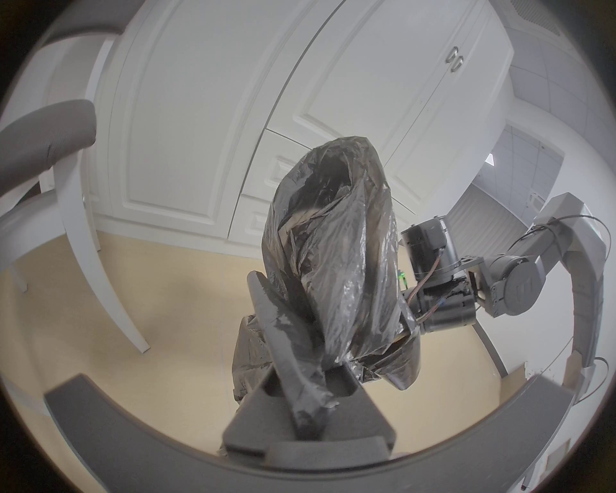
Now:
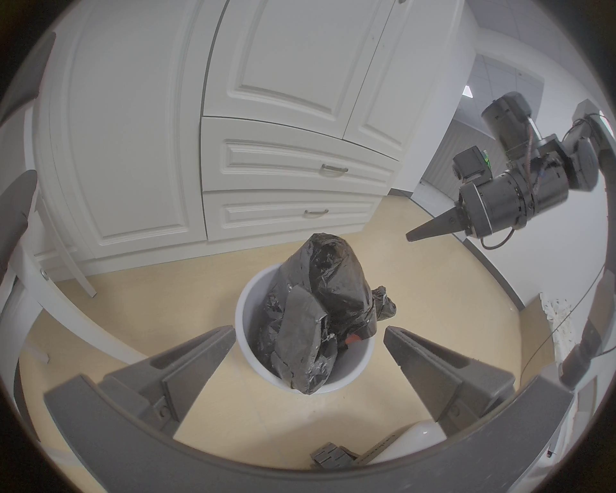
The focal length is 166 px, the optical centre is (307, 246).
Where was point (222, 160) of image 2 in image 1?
[268, 172]
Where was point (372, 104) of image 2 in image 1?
[405, 160]
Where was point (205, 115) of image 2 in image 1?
[268, 128]
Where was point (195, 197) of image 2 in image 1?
[232, 196]
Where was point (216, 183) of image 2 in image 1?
[255, 190]
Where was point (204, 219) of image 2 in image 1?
[232, 218]
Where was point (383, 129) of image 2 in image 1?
[409, 184]
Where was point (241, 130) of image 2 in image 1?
[293, 152]
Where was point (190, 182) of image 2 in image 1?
[233, 181]
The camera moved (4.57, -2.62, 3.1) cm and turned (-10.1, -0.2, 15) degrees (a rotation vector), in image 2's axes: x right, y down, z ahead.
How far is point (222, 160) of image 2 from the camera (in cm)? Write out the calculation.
Same point in image 1: (268, 172)
Lens distortion: too large to triangulate
Depth by eye ≈ 34.6 cm
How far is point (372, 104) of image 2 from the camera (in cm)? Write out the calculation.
Same point in image 1: (405, 160)
Lens distortion: too large to triangulate
Depth by eye ≈ 40.7 cm
